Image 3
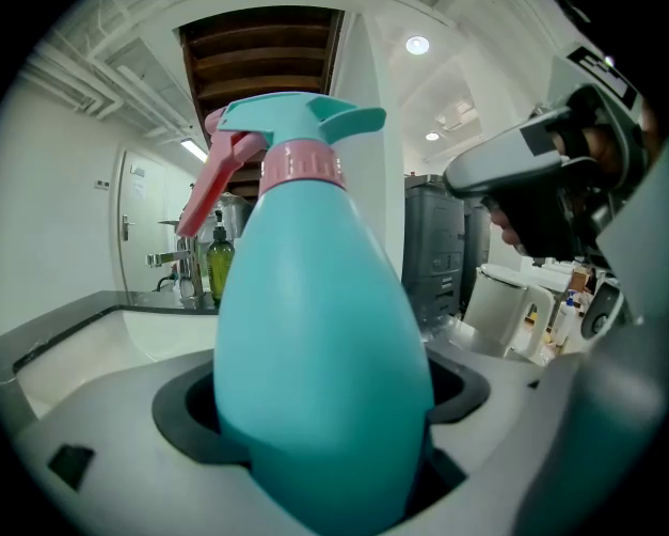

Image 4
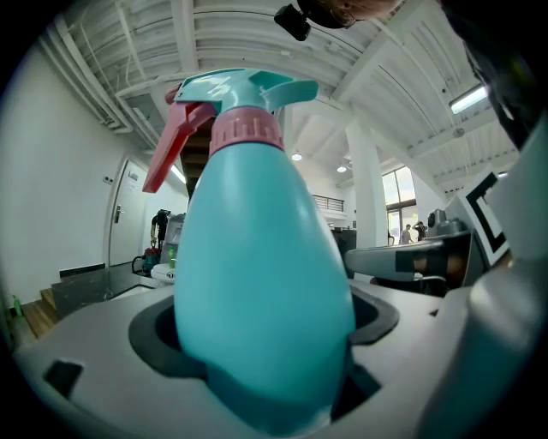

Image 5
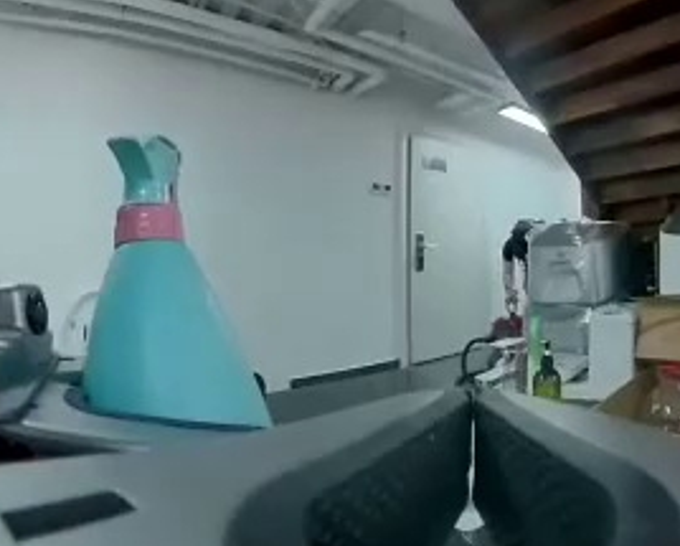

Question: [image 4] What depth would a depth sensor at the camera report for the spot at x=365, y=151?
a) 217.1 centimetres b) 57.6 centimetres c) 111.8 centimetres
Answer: c) 111.8 centimetres

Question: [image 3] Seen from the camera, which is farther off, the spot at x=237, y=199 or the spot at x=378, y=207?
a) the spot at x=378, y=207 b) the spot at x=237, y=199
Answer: b) the spot at x=237, y=199

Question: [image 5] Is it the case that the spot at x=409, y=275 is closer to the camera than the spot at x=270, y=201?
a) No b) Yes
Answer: a) No

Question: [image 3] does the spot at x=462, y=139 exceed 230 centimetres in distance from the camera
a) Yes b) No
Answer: a) Yes

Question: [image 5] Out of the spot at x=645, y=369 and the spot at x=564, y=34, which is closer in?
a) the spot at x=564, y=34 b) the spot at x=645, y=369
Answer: b) the spot at x=645, y=369

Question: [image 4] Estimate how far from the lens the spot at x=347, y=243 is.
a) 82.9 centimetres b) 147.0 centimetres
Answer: b) 147.0 centimetres

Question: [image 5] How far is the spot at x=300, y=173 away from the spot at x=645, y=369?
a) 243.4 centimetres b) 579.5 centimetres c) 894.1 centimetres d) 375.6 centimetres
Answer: a) 243.4 centimetres

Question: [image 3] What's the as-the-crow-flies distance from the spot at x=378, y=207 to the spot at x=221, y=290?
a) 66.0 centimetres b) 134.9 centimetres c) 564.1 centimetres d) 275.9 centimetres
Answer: a) 66.0 centimetres

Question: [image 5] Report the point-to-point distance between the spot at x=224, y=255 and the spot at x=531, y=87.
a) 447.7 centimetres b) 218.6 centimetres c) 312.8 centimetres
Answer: b) 218.6 centimetres

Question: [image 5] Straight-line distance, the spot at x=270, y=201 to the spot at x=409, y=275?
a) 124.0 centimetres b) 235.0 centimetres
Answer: a) 124.0 centimetres

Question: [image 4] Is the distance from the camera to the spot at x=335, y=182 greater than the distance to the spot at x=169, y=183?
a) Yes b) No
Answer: a) Yes

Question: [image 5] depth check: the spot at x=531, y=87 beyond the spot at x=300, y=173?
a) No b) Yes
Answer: a) No

